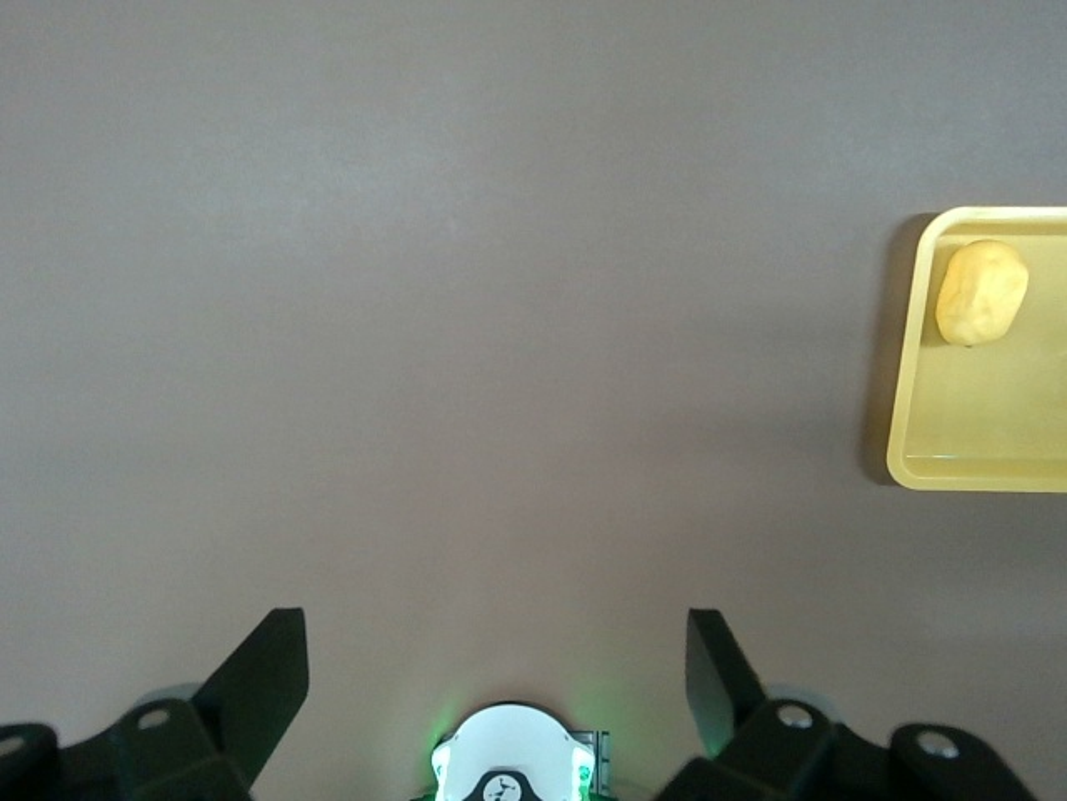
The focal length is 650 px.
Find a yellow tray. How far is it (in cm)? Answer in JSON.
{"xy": [979, 413], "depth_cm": 61.3}
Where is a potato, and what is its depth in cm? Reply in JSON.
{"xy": [987, 276], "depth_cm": 54.8}
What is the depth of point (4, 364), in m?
0.66
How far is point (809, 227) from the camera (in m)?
0.58
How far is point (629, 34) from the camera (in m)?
0.55
